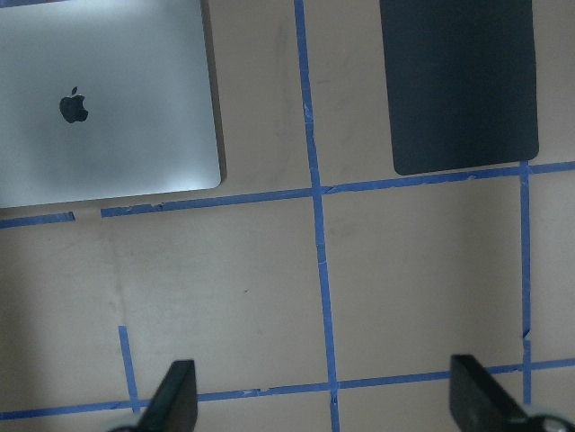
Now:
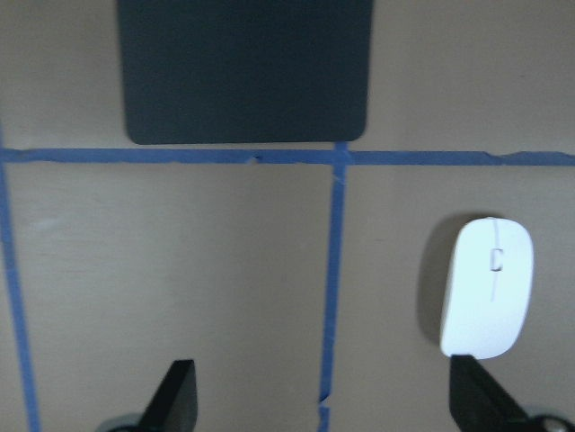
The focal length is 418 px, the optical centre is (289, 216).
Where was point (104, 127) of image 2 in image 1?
[381, 167]
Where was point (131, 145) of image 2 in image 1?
[397, 176]
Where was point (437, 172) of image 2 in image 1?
out of view
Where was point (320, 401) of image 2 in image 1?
[523, 336]
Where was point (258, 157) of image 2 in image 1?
[474, 175]
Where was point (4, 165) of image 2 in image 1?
[322, 196]
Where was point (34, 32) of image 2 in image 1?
[342, 117]
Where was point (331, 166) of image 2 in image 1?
[519, 177]
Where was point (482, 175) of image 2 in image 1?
out of view
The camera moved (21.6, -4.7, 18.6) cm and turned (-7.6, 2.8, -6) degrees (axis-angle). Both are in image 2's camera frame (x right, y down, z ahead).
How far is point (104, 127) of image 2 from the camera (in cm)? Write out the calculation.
Same point in image 1: (381, 167)
Lens distortion: small
Corrected for the turn = (381, 167) rotated by (7.6, -2.8, 6) degrees = (369, 120)
Parallax in x = 369 - 104 = 265 px
Pixels from centre = 369 - 289 = 80 px
Depth = (focal length × move right - pixels from centre × move ahead) / parallax = (418 × 21.6 - 80 × 18.6) / 265 = (9028.8 - 1488) / 265 = 7540.8 / 265 = 28.5 cm
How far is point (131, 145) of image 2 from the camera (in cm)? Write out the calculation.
Same point in image 1: (397, 176)
Lens distortion: small
Corrected for the turn = (397, 176) rotated by (7.6, -2.8, 6) degrees = (384, 131)
Parallax in x = 384 - 131 = 253 px
Pixels from centre = 384 - 289 = 95 px
Depth = (focal length × move right - pixels from centre × move ahead) / parallax = (418 × 21.6 - 95 × 18.6) / 253 = (9028.8 - 1767) / 253 = 7261.8 / 253 = 28.7 cm
